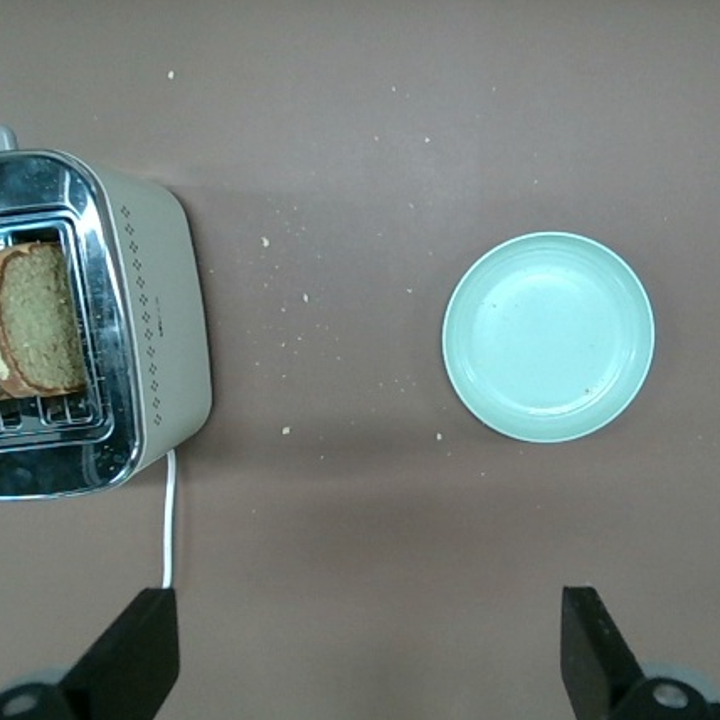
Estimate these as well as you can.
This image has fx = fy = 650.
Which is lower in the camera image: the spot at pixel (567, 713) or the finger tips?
The spot at pixel (567, 713).

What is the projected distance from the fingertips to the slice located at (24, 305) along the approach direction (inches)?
~10.8in.

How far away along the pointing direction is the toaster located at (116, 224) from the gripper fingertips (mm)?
~310mm.

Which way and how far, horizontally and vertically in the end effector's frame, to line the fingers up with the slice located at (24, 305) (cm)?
25.0cm to the left, 7.1cm up.

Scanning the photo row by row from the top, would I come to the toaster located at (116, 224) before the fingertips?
Yes.

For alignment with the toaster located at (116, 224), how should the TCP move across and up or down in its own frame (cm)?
20.1cm to the left, 12.8cm up.

